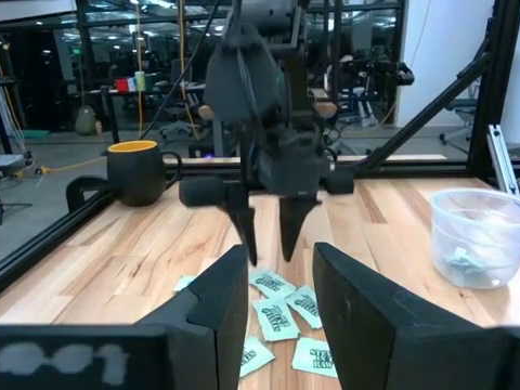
robot gripper, reach the light green packet seen at (300, 299): which vertical image direction? -> down
which way should the gripper go, right or left, to line up with the light green packet seen at (300, 299)? -> right
Would a straight-line move of 300 mm from the gripper's fingertips be too short to reach the green-and-white packet seen at (278, 326)? Write 1 for yes and 0 for no. -> 0
